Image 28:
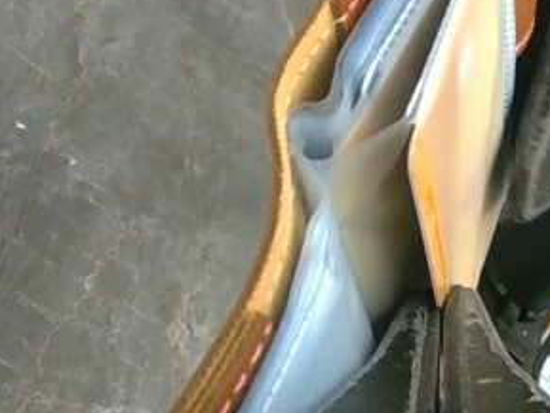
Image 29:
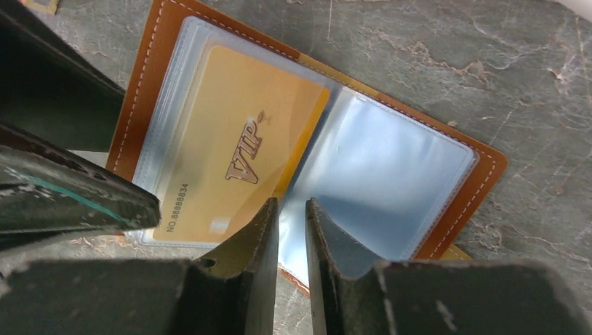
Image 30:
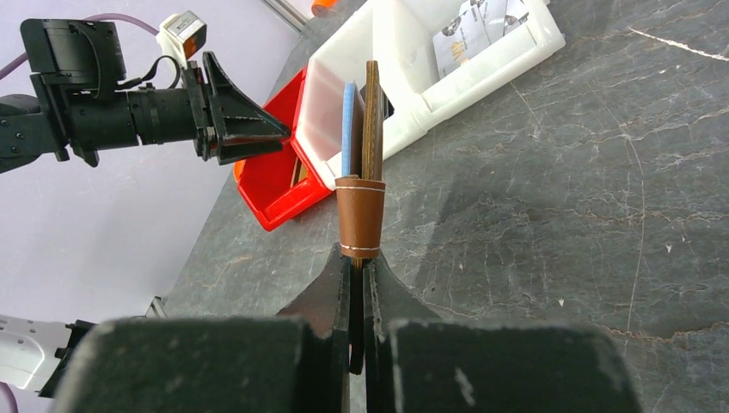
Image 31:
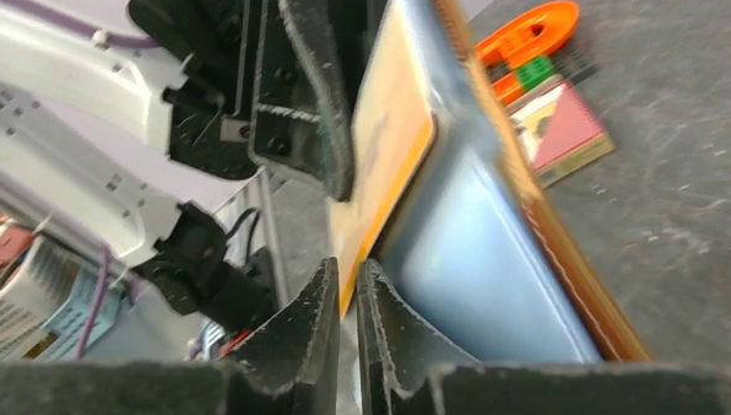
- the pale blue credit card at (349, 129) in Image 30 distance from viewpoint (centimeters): 12.0
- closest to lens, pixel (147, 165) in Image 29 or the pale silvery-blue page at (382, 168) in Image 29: pixel (147, 165) in Image 29
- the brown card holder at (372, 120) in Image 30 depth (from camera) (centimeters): 12.0
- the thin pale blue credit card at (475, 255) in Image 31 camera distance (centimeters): 12.0
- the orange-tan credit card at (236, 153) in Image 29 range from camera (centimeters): 13.3
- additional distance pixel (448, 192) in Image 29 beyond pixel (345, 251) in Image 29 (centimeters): 4.7
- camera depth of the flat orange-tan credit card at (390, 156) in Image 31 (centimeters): 14.5
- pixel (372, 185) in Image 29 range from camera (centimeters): 14.3
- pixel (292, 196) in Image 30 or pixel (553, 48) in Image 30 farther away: pixel (292, 196) in Image 30
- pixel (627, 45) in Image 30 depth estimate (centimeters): 24.4
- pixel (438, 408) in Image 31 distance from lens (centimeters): 3.5
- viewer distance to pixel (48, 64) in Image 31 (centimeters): 33.5
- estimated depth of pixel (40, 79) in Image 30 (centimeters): 32.7
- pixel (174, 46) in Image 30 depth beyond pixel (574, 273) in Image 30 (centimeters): 19.4
